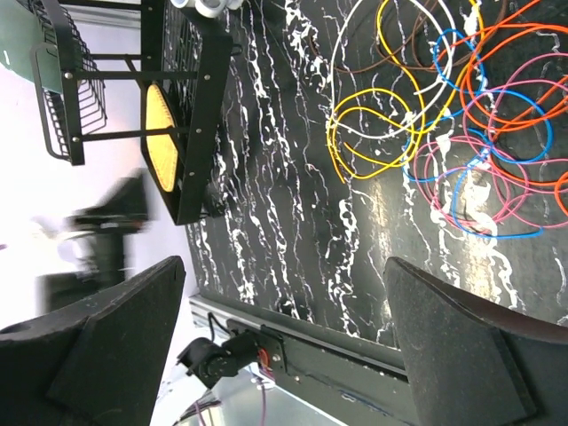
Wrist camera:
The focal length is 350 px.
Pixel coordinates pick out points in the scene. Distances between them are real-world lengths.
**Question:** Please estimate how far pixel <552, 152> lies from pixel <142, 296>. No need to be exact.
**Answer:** Approx. 33 centimetres

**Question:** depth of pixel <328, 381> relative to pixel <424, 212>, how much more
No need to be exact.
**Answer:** Approx. 19 centimetres

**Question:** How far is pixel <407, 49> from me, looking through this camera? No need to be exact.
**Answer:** Approx. 36 centimetres

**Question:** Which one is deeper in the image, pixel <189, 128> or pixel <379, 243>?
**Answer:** Pixel <189, 128>

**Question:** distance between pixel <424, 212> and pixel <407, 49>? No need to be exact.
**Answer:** Approx. 17 centimetres

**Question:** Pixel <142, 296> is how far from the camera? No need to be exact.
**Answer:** Approx. 10 centimetres

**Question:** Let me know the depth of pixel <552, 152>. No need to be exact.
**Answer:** Approx. 29 centimetres

